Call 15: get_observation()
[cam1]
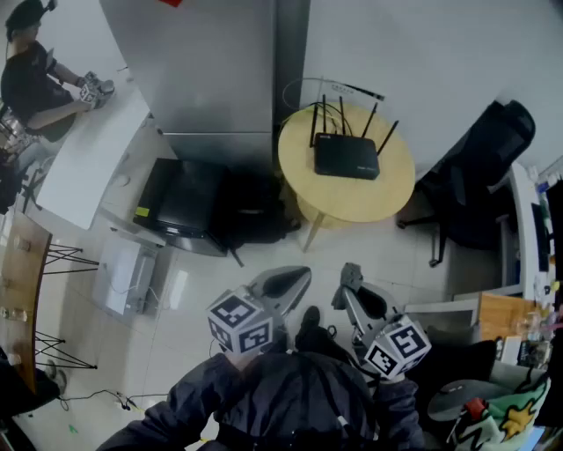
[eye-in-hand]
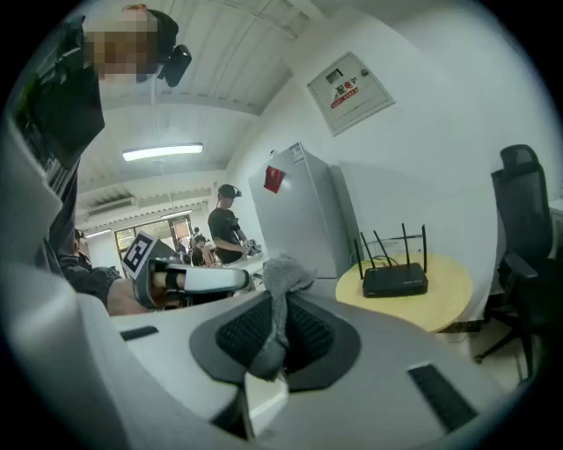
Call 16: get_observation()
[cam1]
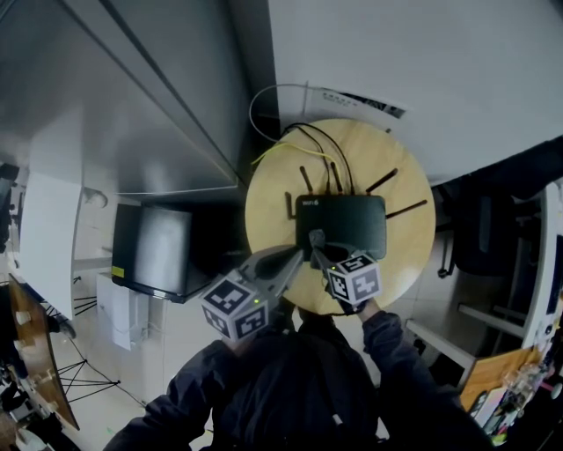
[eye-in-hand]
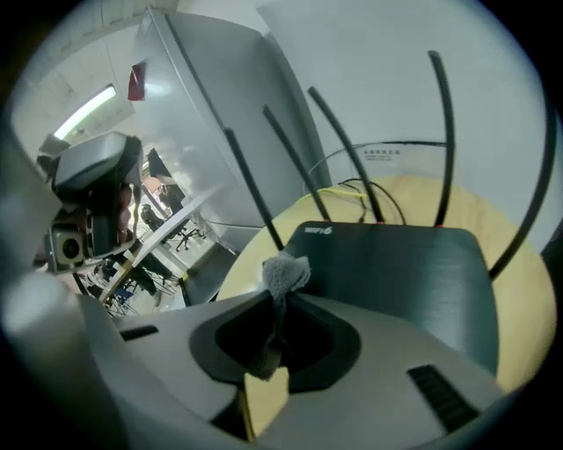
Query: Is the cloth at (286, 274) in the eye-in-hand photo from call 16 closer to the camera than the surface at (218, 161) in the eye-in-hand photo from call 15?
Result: Yep
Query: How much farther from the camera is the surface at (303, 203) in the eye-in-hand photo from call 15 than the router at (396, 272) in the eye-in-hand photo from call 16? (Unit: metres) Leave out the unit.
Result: 0.7
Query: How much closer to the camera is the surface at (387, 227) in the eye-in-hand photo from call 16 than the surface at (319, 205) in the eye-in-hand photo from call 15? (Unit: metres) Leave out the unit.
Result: 0.6
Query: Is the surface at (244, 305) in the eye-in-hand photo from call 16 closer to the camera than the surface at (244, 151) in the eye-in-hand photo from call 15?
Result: Yep
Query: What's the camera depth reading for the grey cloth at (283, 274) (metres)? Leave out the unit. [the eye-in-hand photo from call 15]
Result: 0.1
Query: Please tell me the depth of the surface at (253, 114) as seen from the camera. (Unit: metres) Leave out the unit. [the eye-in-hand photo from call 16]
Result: 0.4
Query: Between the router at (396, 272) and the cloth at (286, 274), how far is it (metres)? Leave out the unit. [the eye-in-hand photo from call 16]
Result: 0.1
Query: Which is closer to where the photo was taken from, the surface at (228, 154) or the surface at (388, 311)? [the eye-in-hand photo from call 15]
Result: surface at (388, 311)
